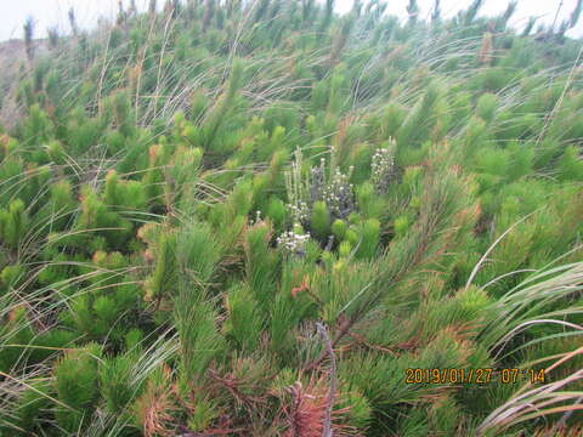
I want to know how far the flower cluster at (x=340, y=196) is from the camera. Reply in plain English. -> Depth: 2.75 m.
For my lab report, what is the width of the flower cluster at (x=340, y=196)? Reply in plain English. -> Close to 0.13 m.
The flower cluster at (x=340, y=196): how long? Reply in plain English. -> It's 0.20 m long.
